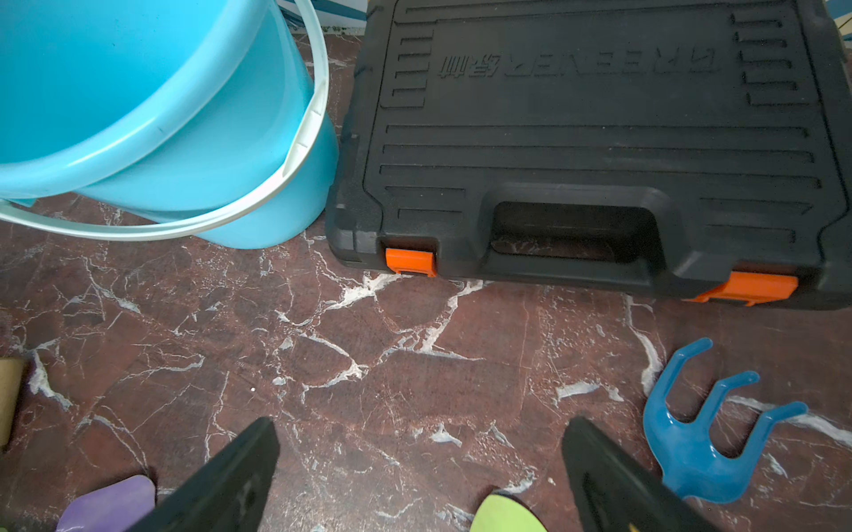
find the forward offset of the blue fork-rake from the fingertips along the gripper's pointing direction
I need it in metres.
0.065
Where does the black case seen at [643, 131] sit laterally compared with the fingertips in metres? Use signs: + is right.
+0.156
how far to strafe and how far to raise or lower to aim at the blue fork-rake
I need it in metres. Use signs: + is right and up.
+0.202, -0.133
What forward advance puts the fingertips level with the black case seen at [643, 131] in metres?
0.165
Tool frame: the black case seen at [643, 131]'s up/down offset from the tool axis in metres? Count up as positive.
+0.070
